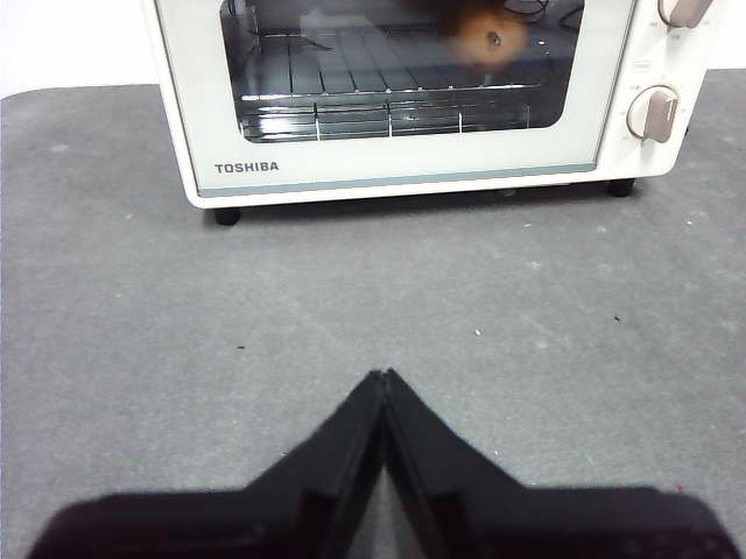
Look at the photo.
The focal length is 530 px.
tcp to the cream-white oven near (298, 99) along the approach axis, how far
Around 25.3 centimeters
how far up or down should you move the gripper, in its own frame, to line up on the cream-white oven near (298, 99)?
6.1 centimeters up
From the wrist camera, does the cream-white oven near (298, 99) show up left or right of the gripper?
Left
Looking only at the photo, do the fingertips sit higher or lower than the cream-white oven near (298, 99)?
Lower
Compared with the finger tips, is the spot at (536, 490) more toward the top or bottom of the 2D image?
Bottom
